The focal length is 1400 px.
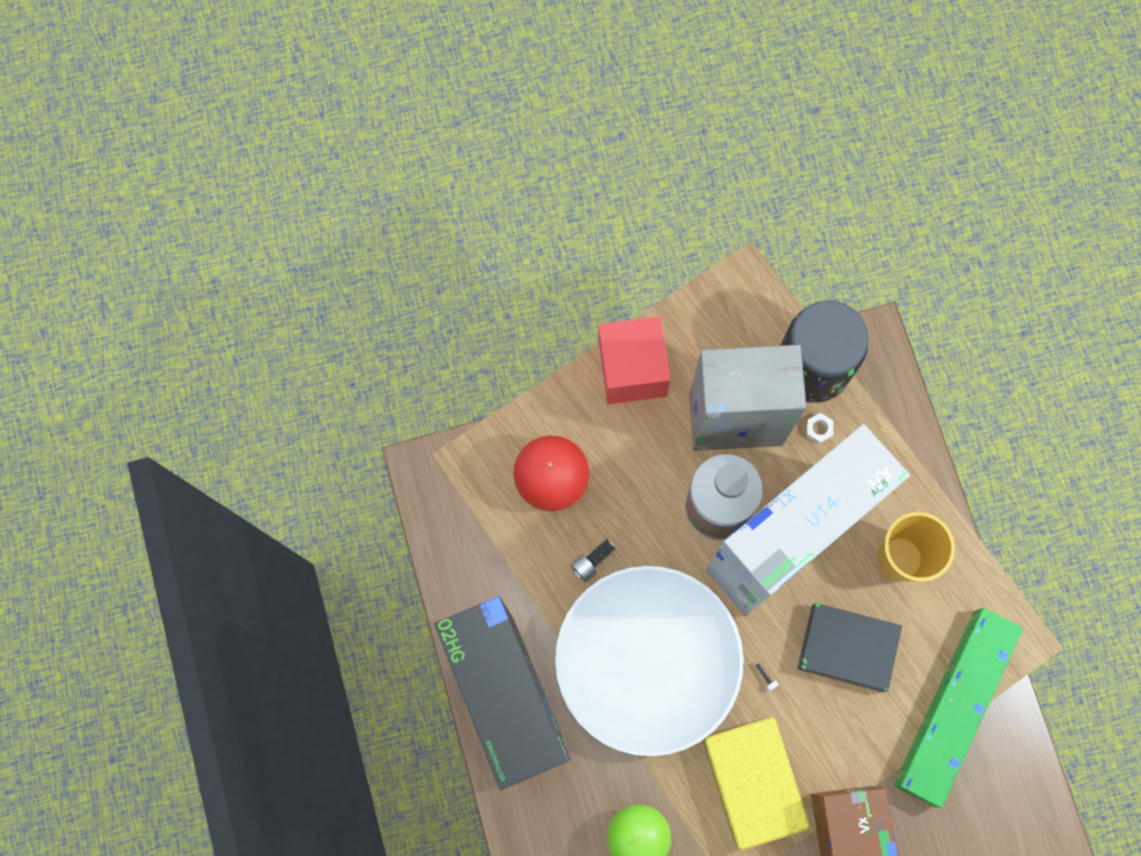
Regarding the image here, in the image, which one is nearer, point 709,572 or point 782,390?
point 782,390

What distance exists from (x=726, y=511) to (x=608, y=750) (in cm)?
27.4

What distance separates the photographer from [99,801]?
6.479 ft

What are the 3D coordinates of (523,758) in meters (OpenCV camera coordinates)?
(-0.039, 0.274, 1.162)

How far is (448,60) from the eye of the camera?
2218 mm

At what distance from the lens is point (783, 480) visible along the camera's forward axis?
1.44m

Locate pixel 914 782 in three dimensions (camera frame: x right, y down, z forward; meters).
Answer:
(0.327, 0.337, 1.334)

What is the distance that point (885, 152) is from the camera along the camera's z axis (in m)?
2.17

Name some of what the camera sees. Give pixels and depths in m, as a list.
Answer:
- box [957, 708]: 1.349 m
- bolt [591, 560]: 1.404 m

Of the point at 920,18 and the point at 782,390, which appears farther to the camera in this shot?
the point at 920,18

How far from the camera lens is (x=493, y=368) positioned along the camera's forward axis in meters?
2.10

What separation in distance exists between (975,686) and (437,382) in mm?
1004

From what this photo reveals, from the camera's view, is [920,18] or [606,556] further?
[920,18]

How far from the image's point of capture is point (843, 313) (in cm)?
135.9

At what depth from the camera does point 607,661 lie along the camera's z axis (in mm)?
1397

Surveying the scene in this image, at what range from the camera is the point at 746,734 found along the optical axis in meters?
1.35

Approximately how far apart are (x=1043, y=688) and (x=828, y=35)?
1048mm

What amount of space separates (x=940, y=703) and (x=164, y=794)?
1146 mm
